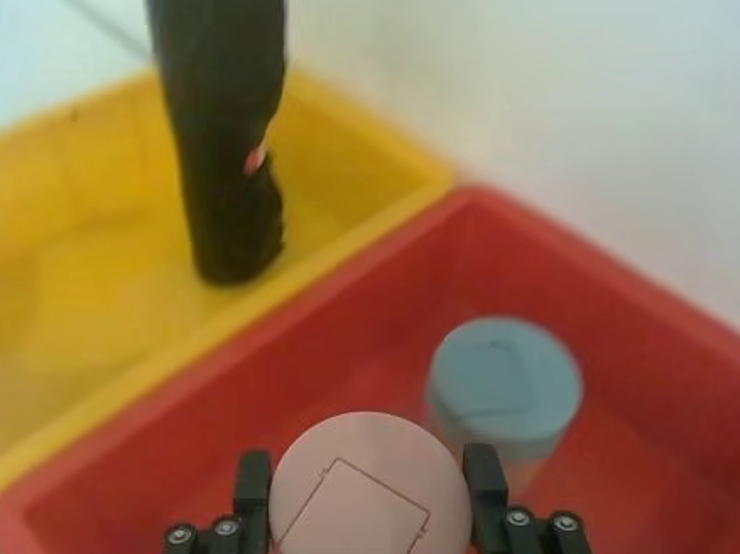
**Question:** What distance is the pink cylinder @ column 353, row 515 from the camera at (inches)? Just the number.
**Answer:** 6.0

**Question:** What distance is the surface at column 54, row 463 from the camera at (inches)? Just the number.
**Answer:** 10.2

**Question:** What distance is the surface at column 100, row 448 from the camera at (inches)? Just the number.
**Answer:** 10.3

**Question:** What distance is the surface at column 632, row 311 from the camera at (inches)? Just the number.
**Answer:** 13.6

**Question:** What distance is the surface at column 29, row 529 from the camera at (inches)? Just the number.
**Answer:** 9.6

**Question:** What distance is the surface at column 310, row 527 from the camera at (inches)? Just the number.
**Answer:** 5.9

